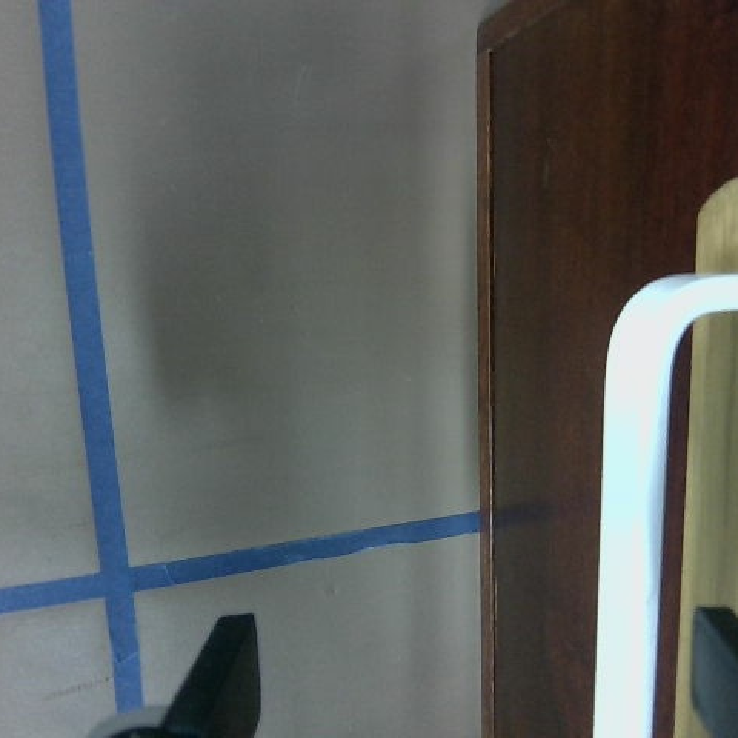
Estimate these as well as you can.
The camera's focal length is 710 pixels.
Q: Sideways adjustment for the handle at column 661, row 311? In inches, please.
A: 1.5 right
